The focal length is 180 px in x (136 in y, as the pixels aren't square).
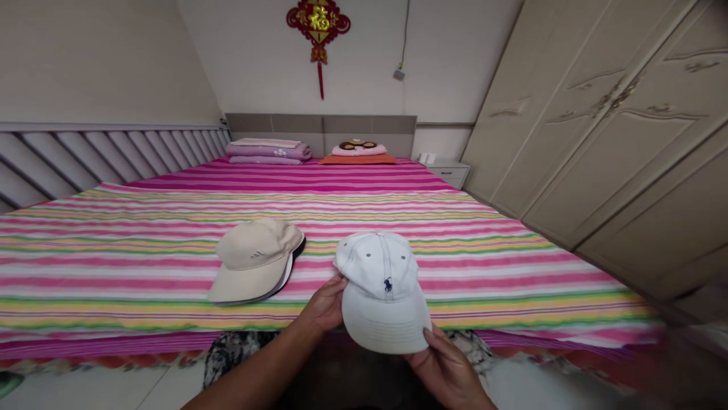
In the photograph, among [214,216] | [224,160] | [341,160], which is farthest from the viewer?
[224,160]

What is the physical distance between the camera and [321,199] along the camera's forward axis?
3.008 ft

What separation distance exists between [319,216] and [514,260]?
2.124 feet

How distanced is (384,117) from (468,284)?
6.962 ft

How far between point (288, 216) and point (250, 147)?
1.424 m

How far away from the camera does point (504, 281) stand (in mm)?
447

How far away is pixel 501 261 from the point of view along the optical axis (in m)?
0.499

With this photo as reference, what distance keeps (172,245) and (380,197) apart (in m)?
0.828

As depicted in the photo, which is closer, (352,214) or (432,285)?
(432,285)

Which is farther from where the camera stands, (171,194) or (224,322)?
(171,194)

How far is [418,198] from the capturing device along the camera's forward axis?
915mm

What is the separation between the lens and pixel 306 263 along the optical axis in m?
0.486

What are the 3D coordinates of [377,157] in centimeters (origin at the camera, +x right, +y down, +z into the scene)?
(19.9, -60.3, 163.8)

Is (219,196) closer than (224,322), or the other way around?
(224,322)

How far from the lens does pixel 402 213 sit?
2.456 feet

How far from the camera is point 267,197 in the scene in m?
0.923

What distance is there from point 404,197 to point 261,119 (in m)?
1.925

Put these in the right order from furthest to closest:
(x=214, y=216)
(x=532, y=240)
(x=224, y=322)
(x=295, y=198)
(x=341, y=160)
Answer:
(x=341, y=160) > (x=295, y=198) > (x=214, y=216) > (x=532, y=240) > (x=224, y=322)

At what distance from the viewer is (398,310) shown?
276mm

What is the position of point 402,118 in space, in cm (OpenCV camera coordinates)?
(49.0, -124.3, 189.1)

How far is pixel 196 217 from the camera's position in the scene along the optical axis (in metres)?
0.724

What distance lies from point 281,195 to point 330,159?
85.3 centimetres

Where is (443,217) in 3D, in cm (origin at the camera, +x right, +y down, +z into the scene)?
(35.2, 5.7, 71.5)
